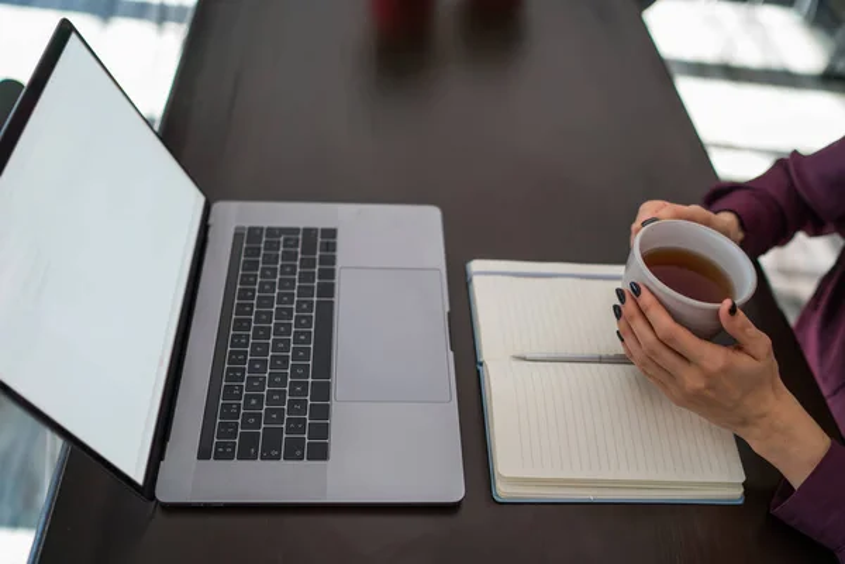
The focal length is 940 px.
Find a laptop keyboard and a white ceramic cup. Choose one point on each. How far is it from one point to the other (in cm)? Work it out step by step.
Laptop keyboard: pixel (273, 348), depth ≈ 84.0 cm
White ceramic cup: pixel (699, 246), depth ≈ 79.1 cm
Gap across the image ≈ 37.5 cm
Depth gap = 84.0 − 79.1 = 4.9 cm
Total distance = √(gap across the image² + depth gap²) = √(37.5² + 4.9²) = 37.8 cm
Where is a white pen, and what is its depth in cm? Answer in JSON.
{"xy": [573, 358], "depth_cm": 85.1}
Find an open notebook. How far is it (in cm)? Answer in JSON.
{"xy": [583, 399], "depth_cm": 81.9}
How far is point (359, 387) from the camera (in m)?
0.817
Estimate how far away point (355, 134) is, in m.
1.038
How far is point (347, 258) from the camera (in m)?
0.914
